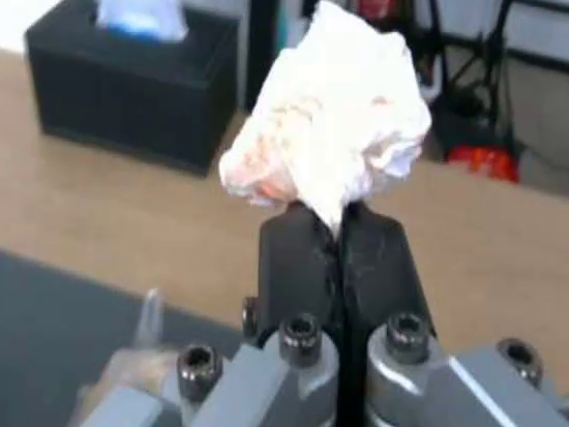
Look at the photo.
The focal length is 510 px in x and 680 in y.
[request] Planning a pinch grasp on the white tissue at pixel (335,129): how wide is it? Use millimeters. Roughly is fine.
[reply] 40 mm
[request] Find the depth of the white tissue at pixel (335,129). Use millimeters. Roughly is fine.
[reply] 124 mm
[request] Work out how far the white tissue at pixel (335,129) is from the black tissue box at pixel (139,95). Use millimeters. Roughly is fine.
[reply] 410 mm
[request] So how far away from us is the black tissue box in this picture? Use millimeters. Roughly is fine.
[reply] 500 mm
